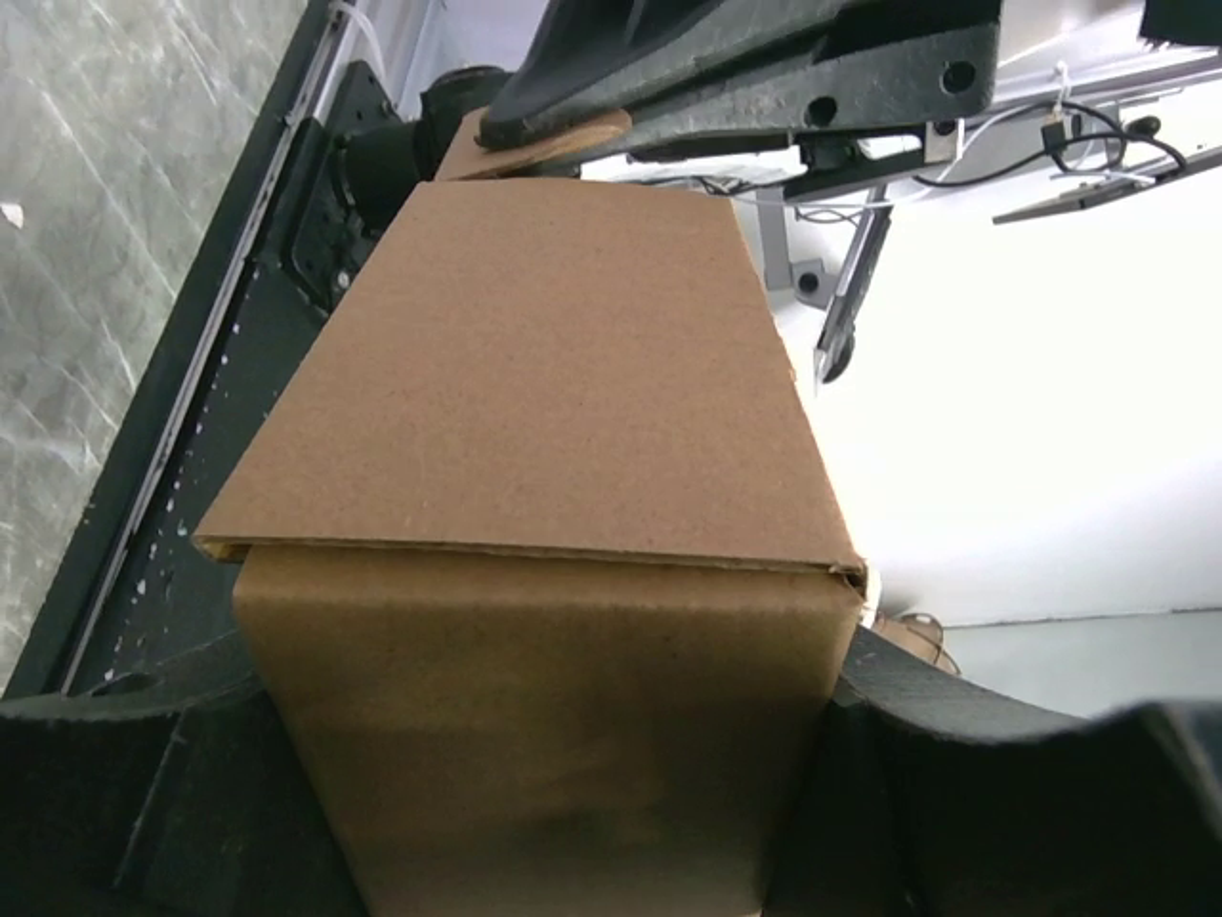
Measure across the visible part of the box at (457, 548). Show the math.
Physical span ≈ 5.8 cm
Opposite edges: (203, 548), (850, 548)
Span in pixels = 850 − 203 = 647 px
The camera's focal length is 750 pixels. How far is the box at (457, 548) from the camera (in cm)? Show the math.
Distance from the camera = focal length × physical span ÷ span in pixels = 750 × 5.8 ÷ 647 = 6.7 cm
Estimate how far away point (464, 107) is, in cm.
41.9
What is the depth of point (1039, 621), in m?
2.211
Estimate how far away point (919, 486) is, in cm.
158.5
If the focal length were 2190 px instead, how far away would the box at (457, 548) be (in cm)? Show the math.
Distance from the camera = focal length × physical span ÷ span in pixels = 2190 × 5.8 ÷ 647 = 19.6 cm
